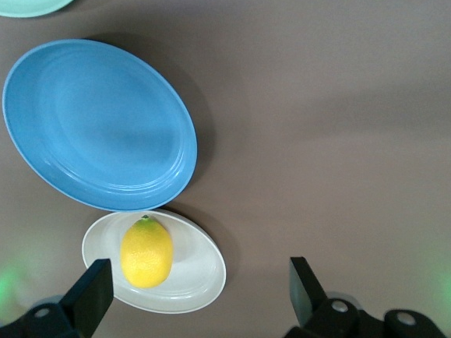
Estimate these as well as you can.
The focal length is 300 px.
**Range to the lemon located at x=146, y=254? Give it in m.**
0.353

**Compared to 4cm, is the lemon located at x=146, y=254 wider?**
yes

